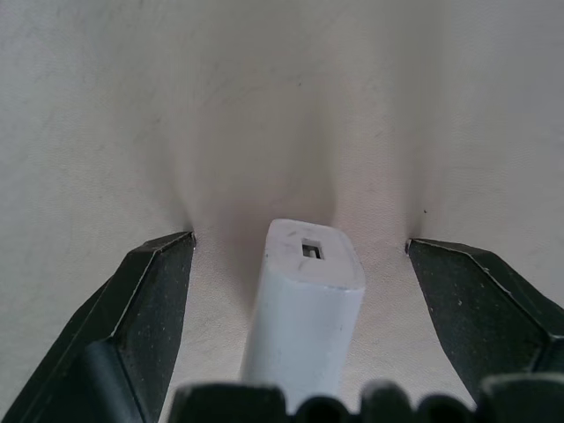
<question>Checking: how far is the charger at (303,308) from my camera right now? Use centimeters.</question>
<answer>about 7.3 centimeters</answer>
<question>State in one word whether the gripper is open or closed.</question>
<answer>Open</answer>
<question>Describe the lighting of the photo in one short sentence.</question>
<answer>The lighting is dim and soft, with faint shadows on the pale surface.</answer>
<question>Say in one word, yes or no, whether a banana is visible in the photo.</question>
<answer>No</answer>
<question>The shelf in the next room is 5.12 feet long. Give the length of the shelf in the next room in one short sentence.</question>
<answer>The shelf in the next room is 5.12 feet long.</answer>
